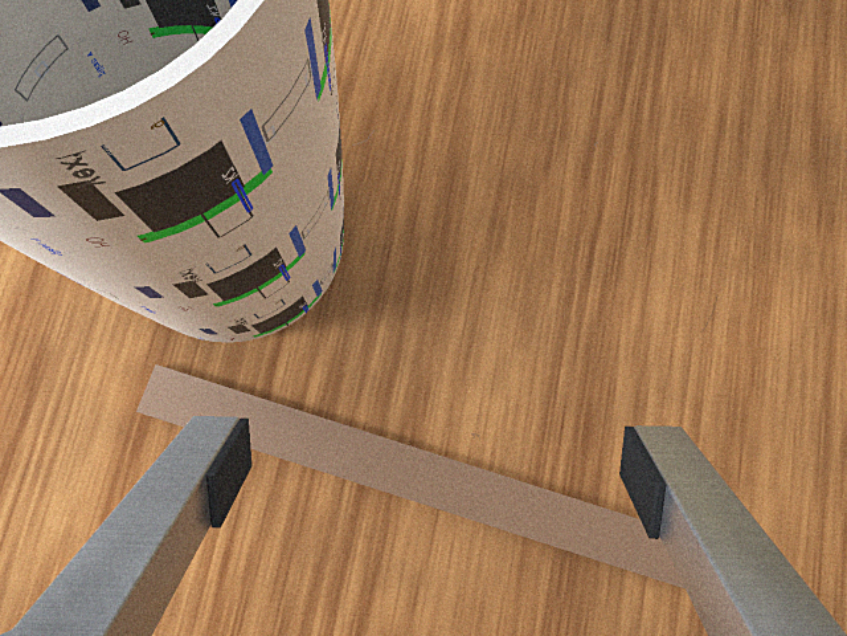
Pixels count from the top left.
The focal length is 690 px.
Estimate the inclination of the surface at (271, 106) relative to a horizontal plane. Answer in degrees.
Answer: 89 deg
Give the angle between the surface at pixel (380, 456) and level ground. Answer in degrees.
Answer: 0 deg
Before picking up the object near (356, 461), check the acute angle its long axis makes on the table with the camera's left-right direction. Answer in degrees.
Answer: 17 deg
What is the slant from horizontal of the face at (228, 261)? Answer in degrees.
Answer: 88 deg
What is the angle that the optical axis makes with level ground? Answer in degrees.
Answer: 76 deg
